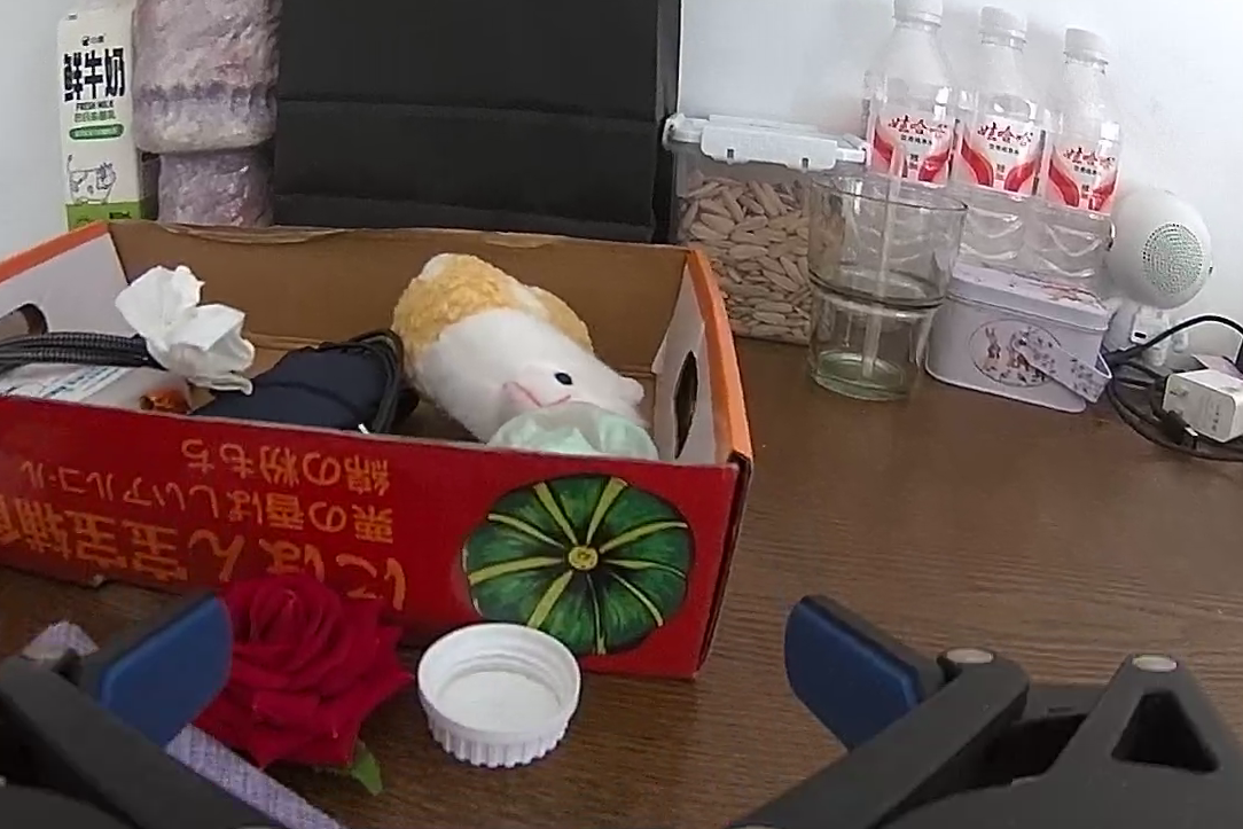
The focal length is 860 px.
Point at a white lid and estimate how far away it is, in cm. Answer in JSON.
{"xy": [498, 686], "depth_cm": 20.9}
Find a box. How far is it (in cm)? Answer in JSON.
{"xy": [71, 490], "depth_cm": 23.3}
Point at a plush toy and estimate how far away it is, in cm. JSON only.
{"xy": [498, 350], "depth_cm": 30.4}
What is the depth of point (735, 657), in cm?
24.1
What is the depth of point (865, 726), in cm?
9.8
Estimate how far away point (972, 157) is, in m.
0.472
